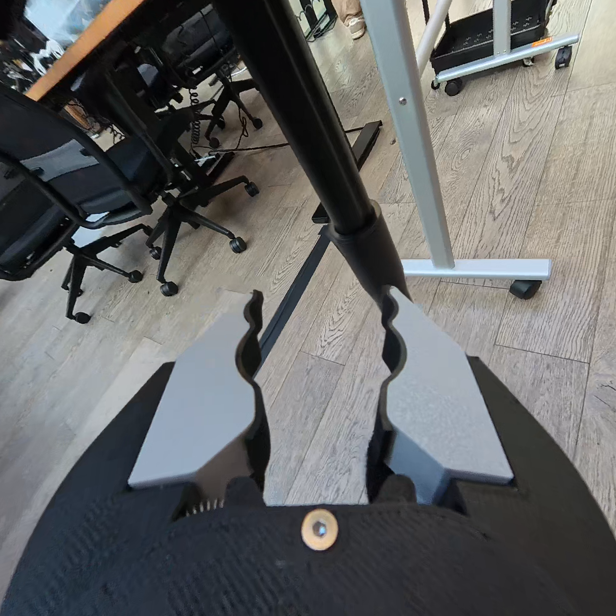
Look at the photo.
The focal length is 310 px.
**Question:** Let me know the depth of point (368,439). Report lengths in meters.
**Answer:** 0.700 meters

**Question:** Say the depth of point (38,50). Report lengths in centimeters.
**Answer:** 168.2 centimeters

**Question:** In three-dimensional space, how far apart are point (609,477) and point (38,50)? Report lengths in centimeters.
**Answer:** 273.2 centimeters

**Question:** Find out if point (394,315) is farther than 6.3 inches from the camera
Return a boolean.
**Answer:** false

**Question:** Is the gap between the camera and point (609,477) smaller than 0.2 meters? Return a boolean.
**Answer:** false

